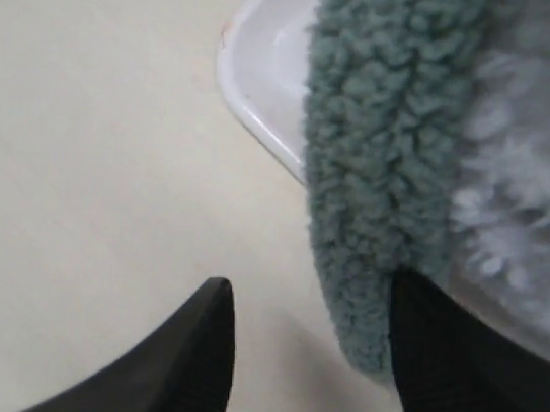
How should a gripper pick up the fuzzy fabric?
Pinch a fold of the soft fabric between the fingers and lift it slowly so that it doesn't drag anything else along.
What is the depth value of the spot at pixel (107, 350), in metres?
0.196 meters
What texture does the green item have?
It has a fluffy, bumpy, fleece-like texture.
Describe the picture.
Two dark gripper fingers are near a fluffy grey-green fabric item that hangs over the edge of a white object on a pale surface, with fluffy whitish material beside it.
